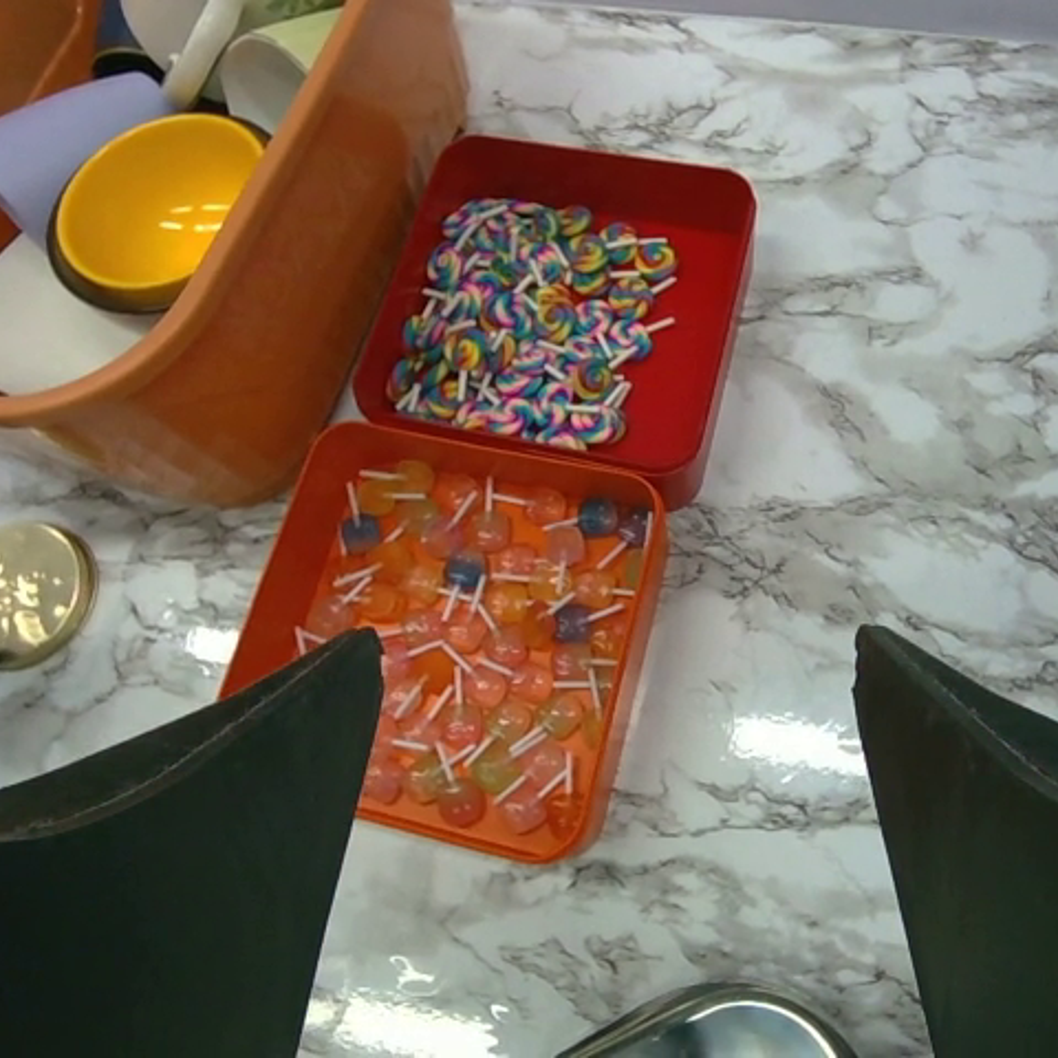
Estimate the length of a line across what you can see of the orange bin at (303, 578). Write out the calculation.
True span: about 19.3 cm
Edge pixels: (395, 825), (489, 451)
Apparent span = sqrt((489 - 395)^2 + (825 - 451)^2) = 386 px
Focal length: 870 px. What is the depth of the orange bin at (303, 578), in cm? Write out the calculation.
Distance = focal length * true span / apparent span = 870 * 19.3 / 386 = 43.5 cm
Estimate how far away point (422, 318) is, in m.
0.49
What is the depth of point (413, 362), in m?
0.49
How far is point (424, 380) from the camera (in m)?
0.49
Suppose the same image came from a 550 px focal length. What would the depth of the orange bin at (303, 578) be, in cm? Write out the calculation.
Distance = focal length * true span / apparent span = 550 * 19.3 / 386 = 27.5 cm
